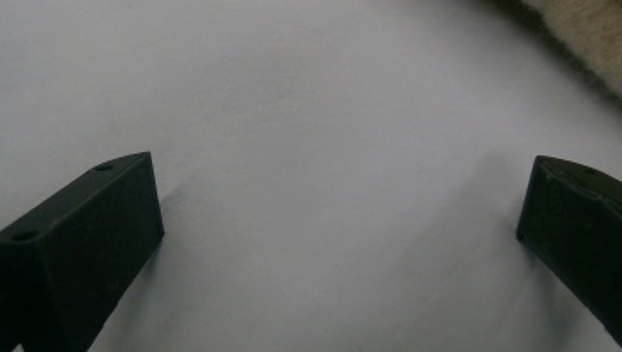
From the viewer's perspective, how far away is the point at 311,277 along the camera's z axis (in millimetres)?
92

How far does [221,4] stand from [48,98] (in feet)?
0.205

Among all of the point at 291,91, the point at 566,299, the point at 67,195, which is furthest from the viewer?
the point at 291,91

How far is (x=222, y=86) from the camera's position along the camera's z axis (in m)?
0.115

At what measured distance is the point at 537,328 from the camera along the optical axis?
0.287 feet

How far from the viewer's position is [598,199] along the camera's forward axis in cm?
6.1

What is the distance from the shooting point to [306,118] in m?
0.111

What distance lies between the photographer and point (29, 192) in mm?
101

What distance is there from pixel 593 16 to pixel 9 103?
17.5 centimetres

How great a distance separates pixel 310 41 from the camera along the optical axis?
0.403 feet

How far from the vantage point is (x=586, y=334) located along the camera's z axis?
3.42 inches

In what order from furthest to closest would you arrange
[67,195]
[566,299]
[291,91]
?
[291,91], [566,299], [67,195]

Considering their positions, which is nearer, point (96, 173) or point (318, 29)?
point (96, 173)

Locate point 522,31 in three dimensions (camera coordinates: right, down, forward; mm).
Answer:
(73, -50, 127)

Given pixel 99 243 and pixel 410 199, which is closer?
pixel 99 243

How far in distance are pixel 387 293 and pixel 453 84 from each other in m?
0.069

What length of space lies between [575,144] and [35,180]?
0.509 ft

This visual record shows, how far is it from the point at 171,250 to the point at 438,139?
0.080 metres

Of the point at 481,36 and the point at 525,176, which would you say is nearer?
the point at 525,176

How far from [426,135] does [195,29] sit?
8.3 centimetres

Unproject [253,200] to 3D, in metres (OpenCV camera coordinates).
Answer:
(-0.015, 0.007, 0.100)

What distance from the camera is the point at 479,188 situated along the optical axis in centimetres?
10.2

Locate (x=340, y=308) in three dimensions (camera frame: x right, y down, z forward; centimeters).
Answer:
(0.7, 3.2, 8.9)
